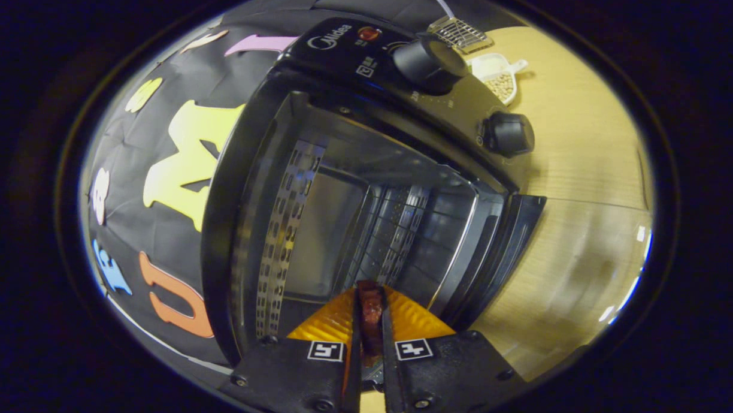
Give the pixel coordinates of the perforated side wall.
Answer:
[283,234]

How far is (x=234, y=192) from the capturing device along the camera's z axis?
0.070m

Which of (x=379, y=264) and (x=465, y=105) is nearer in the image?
(x=465, y=105)

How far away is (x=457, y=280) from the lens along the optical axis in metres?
0.124

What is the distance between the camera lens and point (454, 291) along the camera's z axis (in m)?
0.123

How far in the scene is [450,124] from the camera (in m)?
0.078

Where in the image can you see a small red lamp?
[369,34]

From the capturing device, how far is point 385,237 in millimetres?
213

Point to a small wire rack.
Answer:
(460, 32)

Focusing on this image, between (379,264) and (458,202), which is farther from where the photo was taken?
(379,264)

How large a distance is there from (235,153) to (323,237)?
0.826ft

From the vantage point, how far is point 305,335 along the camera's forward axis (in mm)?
67

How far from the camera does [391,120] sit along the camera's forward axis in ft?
0.254

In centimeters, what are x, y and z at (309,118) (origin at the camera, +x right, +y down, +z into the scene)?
(-2.9, -5.1, 8.5)

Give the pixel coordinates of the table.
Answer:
[579,150]

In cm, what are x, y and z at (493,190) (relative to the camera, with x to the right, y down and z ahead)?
(8.9, -1.3, 11.3)

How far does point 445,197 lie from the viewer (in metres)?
0.160

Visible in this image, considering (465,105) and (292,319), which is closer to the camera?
(465,105)

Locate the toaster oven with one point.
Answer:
(364, 174)

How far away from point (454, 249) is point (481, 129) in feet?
0.337

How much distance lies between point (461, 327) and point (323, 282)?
0.251m

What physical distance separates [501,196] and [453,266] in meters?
0.072
